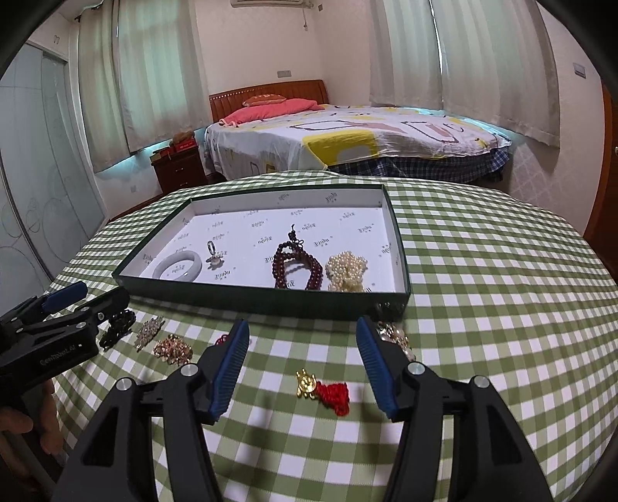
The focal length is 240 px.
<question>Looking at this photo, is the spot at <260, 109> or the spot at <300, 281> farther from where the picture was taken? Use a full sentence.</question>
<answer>Of the spot at <260, 109> and the spot at <300, 281>, the one with the larger depth is the spot at <260, 109>.</answer>
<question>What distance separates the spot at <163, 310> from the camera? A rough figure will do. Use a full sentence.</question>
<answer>The spot at <163, 310> sits 22cm from the camera.</answer>
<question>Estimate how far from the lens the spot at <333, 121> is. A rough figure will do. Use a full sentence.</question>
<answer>The camera is separated from the spot at <333, 121> by 82cm.</answer>
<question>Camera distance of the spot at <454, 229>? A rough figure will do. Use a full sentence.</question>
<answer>The camera is separated from the spot at <454, 229> by 27cm.</answer>
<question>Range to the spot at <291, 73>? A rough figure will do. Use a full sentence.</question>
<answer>In this image, the depth of the spot at <291, 73> is roughly 210cm.</answer>
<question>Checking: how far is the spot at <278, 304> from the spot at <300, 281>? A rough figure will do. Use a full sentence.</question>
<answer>A string stretched from the spot at <278, 304> to the spot at <300, 281> would measure 5cm.</answer>
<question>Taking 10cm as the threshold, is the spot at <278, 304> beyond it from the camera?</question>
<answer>Yes</answer>
